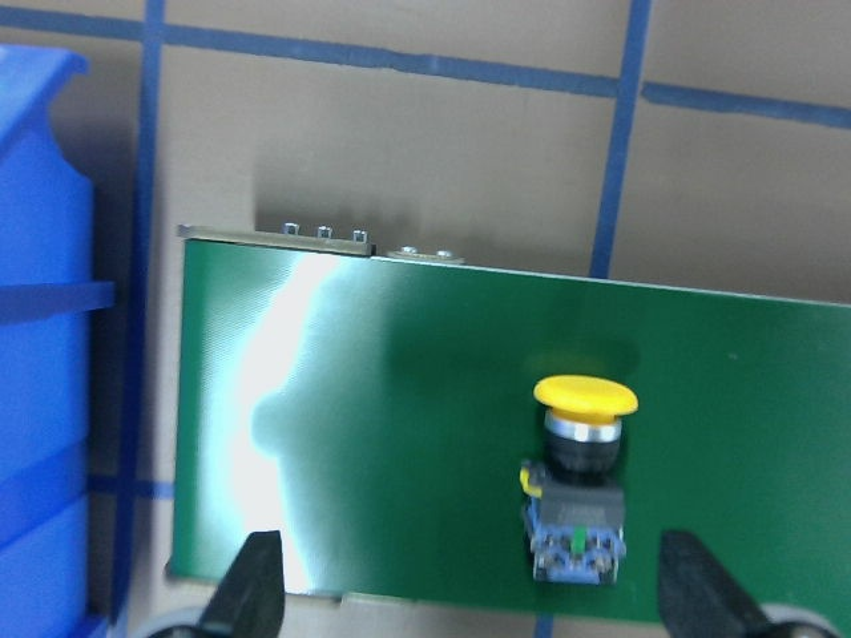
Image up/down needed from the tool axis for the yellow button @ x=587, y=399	up
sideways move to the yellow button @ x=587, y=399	5.0 cm to the right
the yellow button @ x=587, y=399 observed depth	24.7 cm
